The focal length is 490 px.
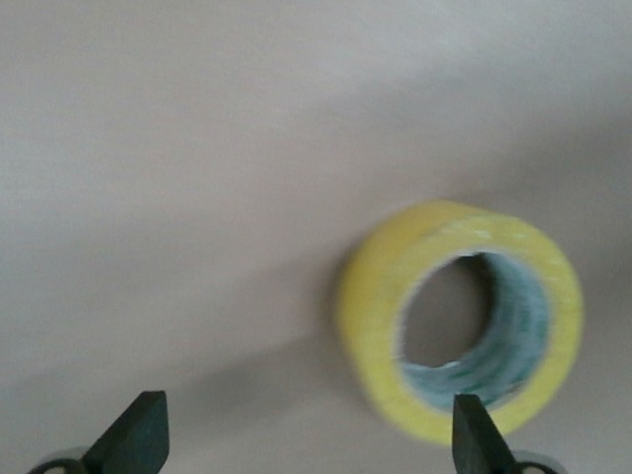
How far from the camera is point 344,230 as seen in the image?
9.69 inches

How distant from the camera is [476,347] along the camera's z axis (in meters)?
0.27

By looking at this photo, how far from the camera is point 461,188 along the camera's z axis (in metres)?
0.25

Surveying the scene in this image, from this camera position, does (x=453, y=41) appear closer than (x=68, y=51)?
No

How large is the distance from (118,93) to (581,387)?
0.30 meters

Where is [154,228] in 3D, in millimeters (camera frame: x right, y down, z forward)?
(-76, -4, 232)

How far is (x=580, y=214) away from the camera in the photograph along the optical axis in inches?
10.44

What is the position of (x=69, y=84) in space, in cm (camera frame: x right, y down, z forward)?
(-10.7, -6.7, 21.6)

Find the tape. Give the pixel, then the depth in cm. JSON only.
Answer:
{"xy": [367, 310], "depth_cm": 21.0}

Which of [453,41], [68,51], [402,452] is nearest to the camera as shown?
[68,51]

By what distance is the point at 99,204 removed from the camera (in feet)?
0.74

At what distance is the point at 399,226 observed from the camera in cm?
23.3

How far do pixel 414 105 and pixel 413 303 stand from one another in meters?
0.10

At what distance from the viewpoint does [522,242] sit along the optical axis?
213mm

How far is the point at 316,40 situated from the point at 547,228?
6.30 inches

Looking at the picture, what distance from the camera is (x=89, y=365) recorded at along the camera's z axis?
0.24m

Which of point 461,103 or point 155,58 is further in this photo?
point 461,103

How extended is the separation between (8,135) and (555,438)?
33.4 cm
